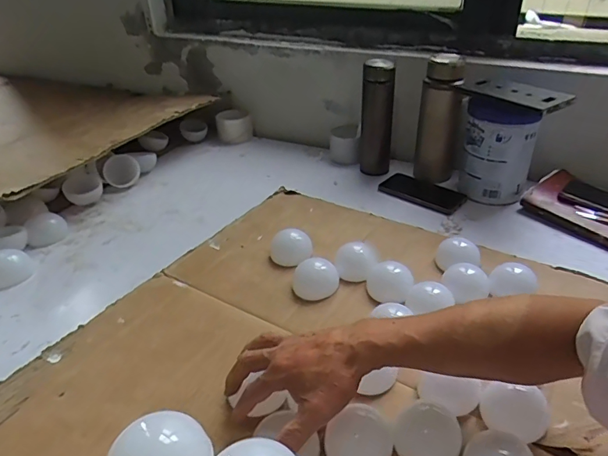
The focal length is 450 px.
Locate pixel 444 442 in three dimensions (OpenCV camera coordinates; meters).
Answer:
(0.134, 0.203, 0.415)

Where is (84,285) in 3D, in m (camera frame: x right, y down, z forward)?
(-0.319, 0.085, 0.679)

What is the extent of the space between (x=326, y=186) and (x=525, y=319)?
583mm

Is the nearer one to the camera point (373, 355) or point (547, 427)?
point (373, 355)

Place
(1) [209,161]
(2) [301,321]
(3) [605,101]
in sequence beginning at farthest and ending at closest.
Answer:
(1) [209,161]
(3) [605,101]
(2) [301,321]

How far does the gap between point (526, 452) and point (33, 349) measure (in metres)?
0.572

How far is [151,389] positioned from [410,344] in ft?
0.998

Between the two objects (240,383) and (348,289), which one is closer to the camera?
(240,383)

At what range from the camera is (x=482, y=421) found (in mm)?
454

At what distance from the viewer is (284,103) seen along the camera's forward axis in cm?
108.1

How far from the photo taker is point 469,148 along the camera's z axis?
80.8cm

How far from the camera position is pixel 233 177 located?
96.4 centimetres

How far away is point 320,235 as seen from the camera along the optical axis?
75.6 centimetres

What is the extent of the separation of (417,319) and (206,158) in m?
0.745

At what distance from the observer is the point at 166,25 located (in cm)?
116.6

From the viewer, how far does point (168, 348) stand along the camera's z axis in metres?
0.561

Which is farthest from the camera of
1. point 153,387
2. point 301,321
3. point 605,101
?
point 605,101

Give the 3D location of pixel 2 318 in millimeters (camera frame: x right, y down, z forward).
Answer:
(-403, 121, 632)

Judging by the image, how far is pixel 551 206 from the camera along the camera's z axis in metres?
0.761

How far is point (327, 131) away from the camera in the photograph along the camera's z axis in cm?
104.7

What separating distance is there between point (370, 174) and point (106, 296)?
566mm

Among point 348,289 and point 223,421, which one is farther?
point 348,289

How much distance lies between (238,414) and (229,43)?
90.6 cm
